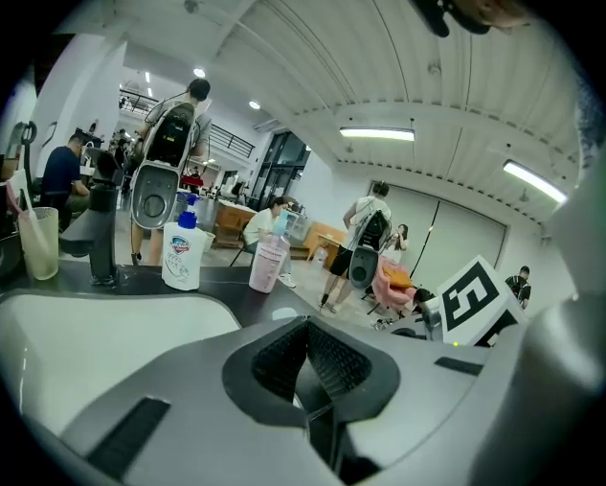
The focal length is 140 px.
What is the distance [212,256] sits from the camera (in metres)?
1.90

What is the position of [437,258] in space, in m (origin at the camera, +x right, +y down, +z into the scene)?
(2.996, 0.332, 2.531)

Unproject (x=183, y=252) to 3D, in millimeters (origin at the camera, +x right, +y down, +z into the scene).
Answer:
(-193, 15, 195)

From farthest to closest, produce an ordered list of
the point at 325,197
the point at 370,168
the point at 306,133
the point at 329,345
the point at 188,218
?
1. the point at 325,197
2. the point at 370,168
3. the point at 306,133
4. the point at 188,218
5. the point at 329,345

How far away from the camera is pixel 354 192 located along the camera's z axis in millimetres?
3586

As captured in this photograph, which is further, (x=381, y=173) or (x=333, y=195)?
(x=333, y=195)

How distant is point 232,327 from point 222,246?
250.1 centimetres

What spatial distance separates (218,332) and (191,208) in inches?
7.89

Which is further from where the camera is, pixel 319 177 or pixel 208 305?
pixel 319 177

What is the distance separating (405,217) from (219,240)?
12.817 feet

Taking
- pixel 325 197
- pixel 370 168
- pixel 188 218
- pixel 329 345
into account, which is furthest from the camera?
pixel 325 197

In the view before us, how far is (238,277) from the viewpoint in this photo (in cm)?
33.9

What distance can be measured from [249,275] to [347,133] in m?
2.64

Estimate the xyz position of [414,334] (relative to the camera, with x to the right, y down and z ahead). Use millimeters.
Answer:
(134, 110, 131)

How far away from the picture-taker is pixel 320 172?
4192mm

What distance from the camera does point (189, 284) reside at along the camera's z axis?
0.21m

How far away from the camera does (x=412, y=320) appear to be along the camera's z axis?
0.15 meters

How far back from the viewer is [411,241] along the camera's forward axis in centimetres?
286.8

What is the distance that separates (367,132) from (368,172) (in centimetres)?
176.8

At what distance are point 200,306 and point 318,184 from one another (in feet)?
14.67

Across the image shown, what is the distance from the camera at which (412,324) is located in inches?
5.80

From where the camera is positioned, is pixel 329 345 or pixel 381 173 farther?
pixel 381 173

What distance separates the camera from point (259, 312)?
0.26m
